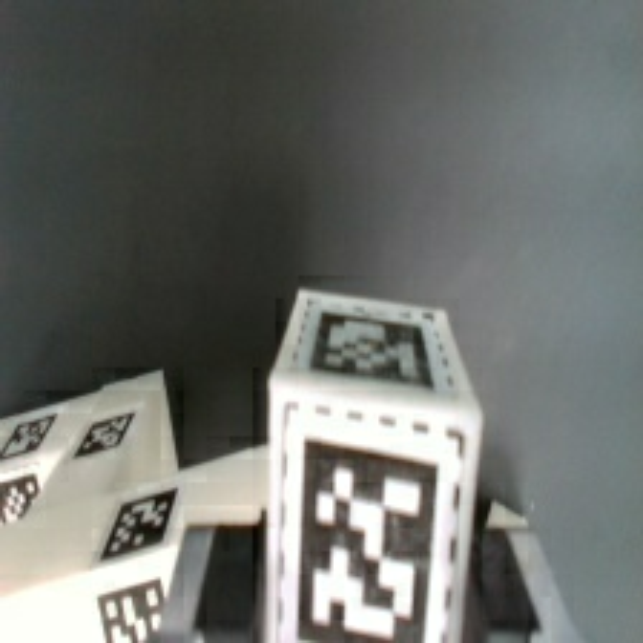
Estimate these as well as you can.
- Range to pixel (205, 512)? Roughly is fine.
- Measured from the camera, pixel (205, 512) is 14 centimetres away.
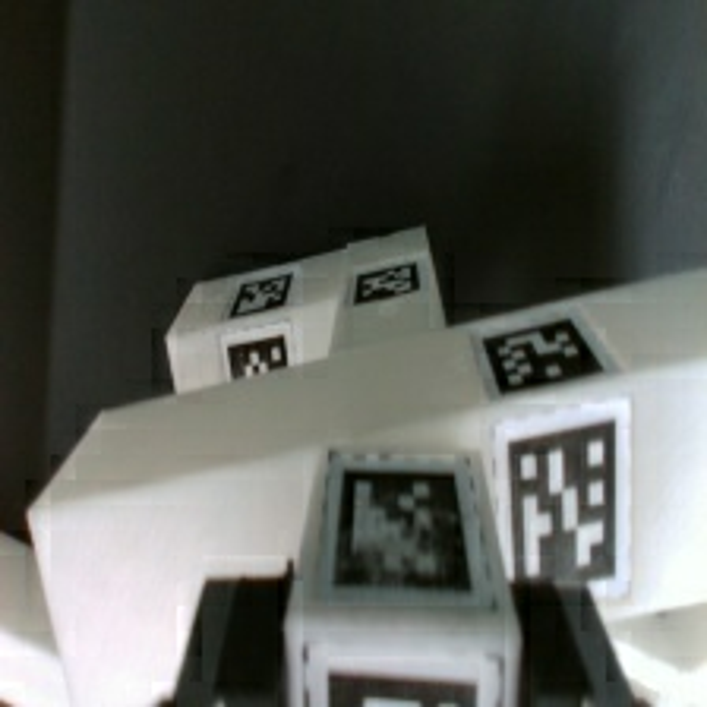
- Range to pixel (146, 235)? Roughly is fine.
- Measured from the camera, pixel (146, 235) is 20 centimetres away.
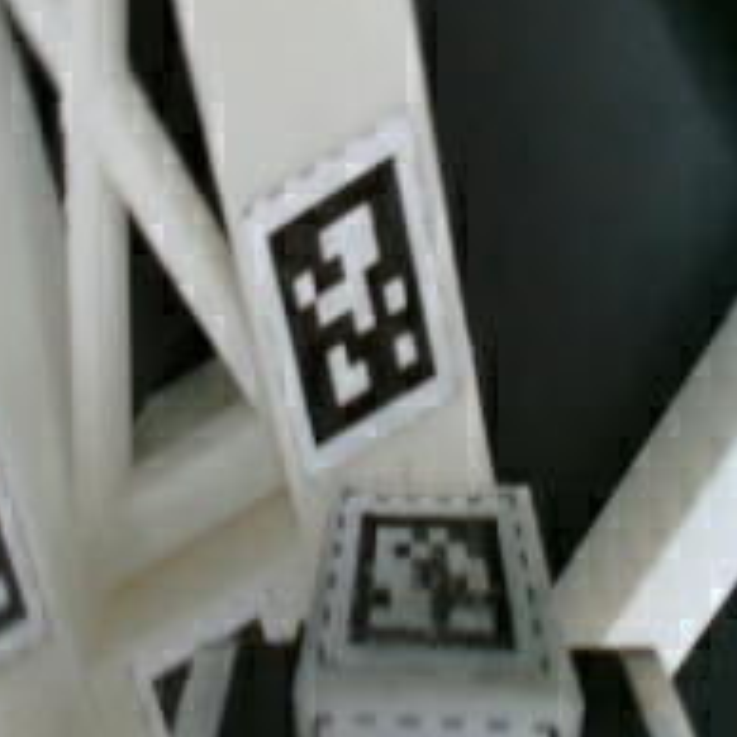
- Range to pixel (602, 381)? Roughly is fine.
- Measured from the camera, pixel (602, 381) is 19 centimetres away.
